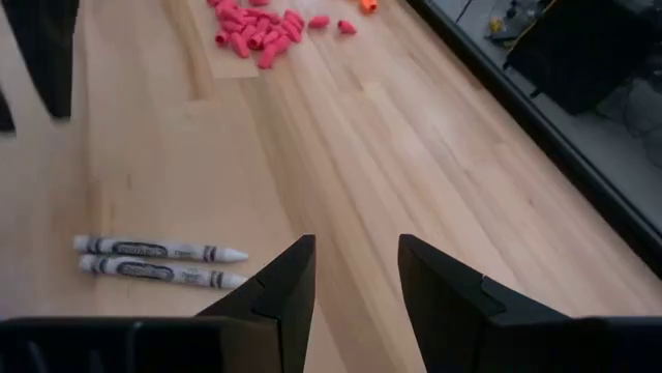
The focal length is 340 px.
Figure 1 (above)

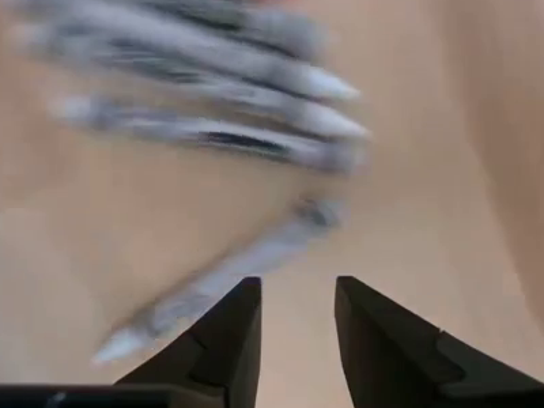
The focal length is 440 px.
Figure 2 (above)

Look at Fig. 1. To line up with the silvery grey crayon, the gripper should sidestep left.
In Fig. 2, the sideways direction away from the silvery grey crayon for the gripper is right.
